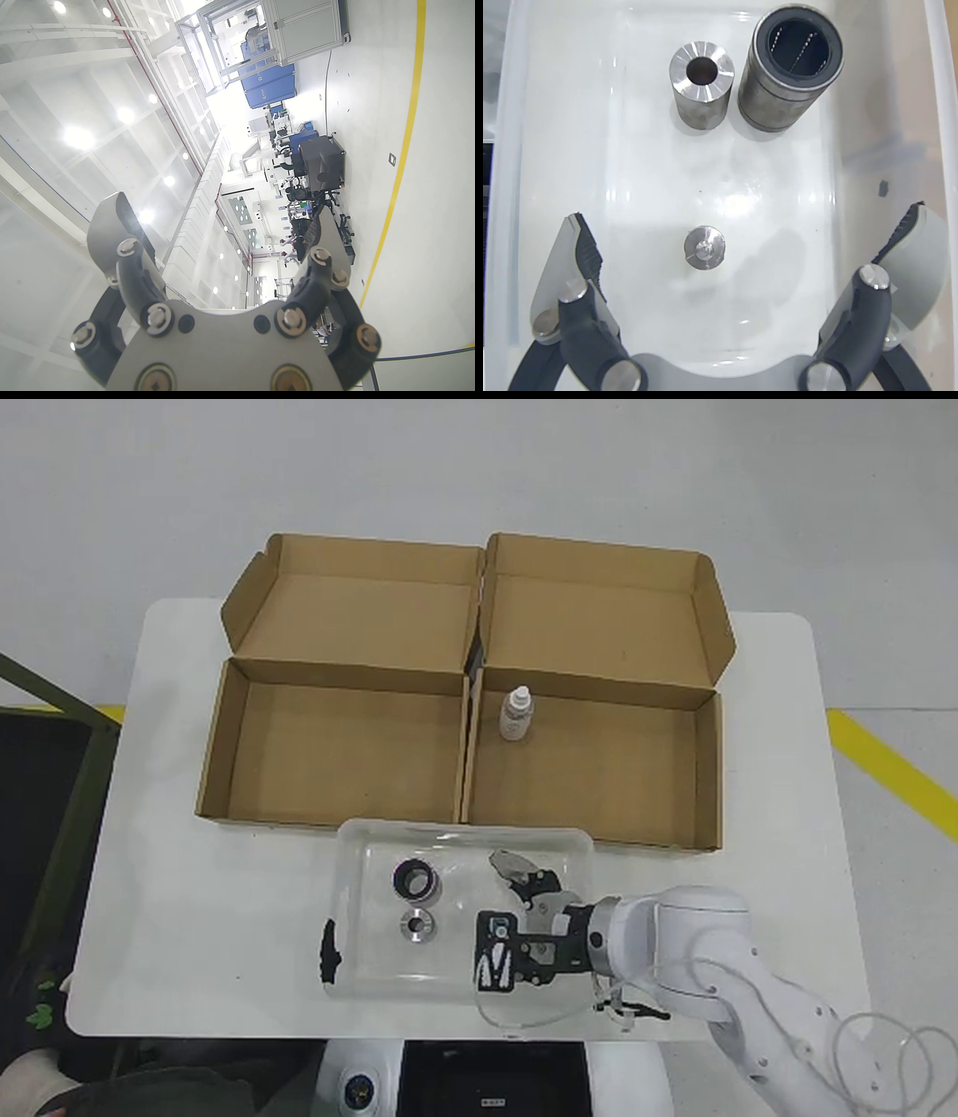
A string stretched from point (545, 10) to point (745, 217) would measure 0.162 m.
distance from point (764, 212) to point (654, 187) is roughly 0.084 m
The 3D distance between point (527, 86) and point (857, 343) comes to 0.145 m.
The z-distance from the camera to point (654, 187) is 0.202 m.
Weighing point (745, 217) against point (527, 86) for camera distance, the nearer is point (527, 86).
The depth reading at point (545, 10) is 0.123 m.
